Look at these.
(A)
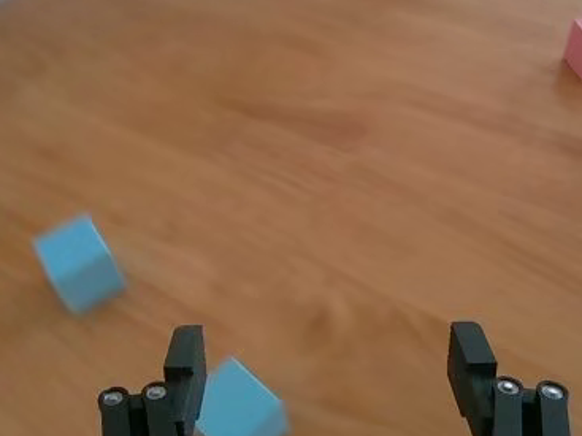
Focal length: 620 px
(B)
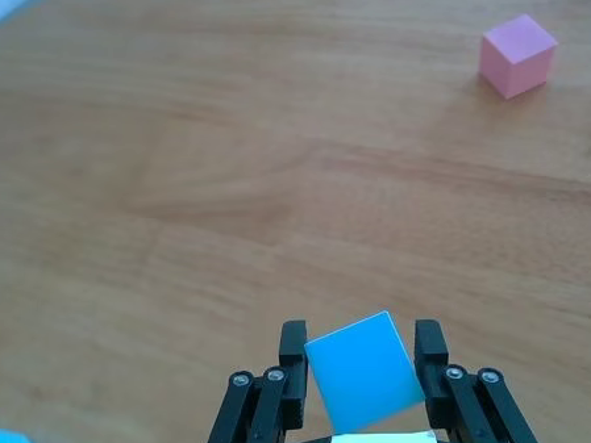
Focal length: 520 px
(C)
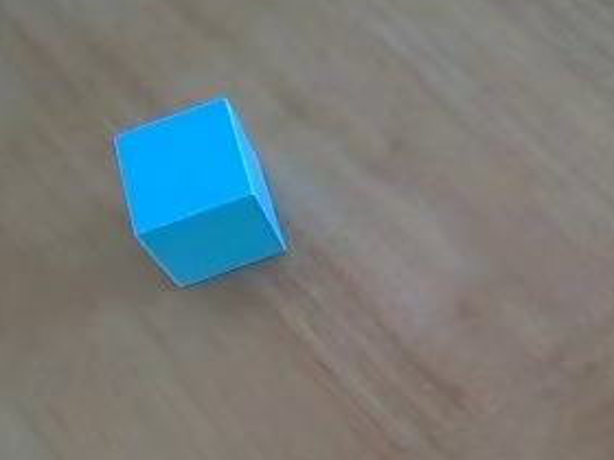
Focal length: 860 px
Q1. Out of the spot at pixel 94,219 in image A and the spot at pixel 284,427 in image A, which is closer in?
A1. the spot at pixel 284,427 in image A

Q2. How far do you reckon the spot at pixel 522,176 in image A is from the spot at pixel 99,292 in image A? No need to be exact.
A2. about 24 cm

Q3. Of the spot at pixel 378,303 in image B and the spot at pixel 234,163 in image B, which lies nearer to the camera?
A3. the spot at pixel 378,303 in image B

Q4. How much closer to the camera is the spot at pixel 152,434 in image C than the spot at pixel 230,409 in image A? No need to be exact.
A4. 4 cm

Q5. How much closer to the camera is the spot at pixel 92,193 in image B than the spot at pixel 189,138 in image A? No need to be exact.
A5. 6 cm

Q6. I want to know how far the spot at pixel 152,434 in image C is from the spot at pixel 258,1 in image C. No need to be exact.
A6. about 14 cm

